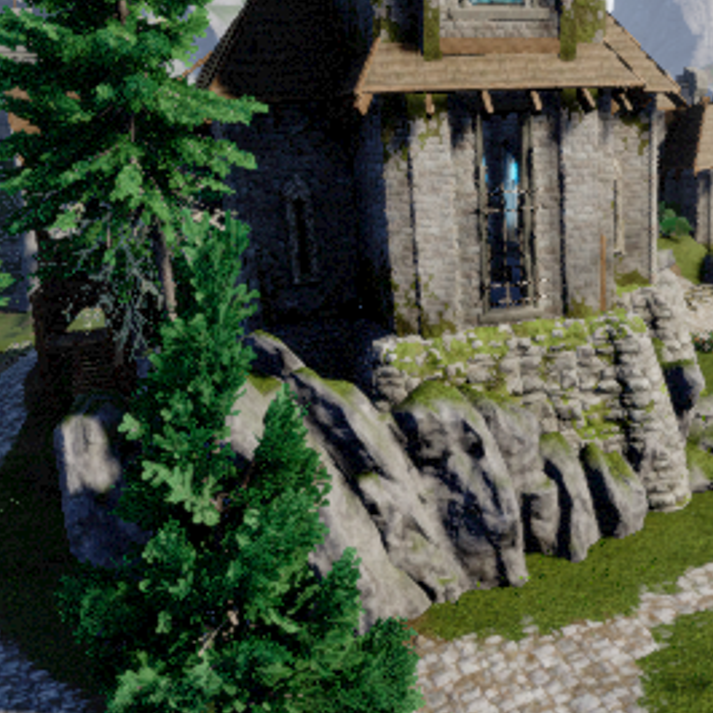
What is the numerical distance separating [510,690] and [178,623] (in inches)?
323

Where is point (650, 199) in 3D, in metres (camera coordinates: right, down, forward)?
(8.79, -4.67, 24.52)

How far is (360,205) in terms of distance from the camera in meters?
22.3

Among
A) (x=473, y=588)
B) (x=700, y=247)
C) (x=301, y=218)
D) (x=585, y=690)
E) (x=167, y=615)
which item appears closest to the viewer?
(x=167, y=615)

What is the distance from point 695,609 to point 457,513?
18.0 feet

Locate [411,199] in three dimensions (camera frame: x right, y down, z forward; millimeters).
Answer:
(1355, -3595, 19791)

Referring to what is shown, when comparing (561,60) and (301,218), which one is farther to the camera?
(301,218)

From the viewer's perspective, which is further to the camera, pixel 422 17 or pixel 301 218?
pixel 301 218

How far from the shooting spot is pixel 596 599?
59.0ft

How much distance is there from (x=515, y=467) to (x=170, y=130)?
10.4 m

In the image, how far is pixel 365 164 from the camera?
21.2 metres

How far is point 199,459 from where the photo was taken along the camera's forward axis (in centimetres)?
899

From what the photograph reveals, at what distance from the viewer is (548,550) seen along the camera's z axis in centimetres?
1972

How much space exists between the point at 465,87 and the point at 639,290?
30.4 feet

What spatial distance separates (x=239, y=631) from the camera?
946 cm

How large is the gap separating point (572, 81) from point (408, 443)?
30.6 ft

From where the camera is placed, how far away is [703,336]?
113ft

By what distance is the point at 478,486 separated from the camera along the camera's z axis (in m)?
18.7

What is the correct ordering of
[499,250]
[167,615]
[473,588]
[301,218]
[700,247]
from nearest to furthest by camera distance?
1. [167,615]
2. [473,588]
3. [301,218]
4. [499,250]
5. [700,247]

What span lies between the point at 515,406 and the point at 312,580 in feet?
38.0

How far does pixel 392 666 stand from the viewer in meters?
9.80

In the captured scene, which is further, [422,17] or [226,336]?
[422,17]

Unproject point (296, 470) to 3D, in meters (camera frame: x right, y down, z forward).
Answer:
(-0.58, 1.21, 9.26)
